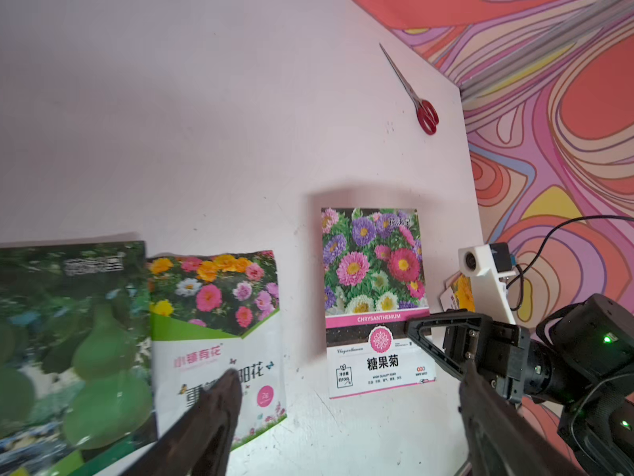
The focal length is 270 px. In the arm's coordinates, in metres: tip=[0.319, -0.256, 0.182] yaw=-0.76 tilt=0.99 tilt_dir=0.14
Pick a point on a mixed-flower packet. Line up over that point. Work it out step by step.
Mixed-flower packet: pixel (375, 296)
Going straight down, the gripper lands at: (205, 342)
Error right in the picture ≈ 0.140 m
Error up in the picture ≈ 0.034 m
Picture right, in the arm's axes = (cos(yaw), sin(yaw)) = (cos(-0.76), sin(-0.76)) = (0.725, -0.689)
Picture up, in the arm's axes = (-sin(yaw), cos(yaw)) = (0.689, 0.725)
Move = error right · picture right + error up · picture up = 0.140 · (0.725, -0.689) + 0.034 · (0.689, 0.725) = (0.125, -0.072) m
New position = tip + move = (0.319, -0.256) + (0.125, -0.072) = (0.444, -0.328) m
Length of the move = √(0.125² + (-0.072)²) = 0.144 m
Already lined up (within 0.02 m)? 0.144 ≥ 0.02, so no
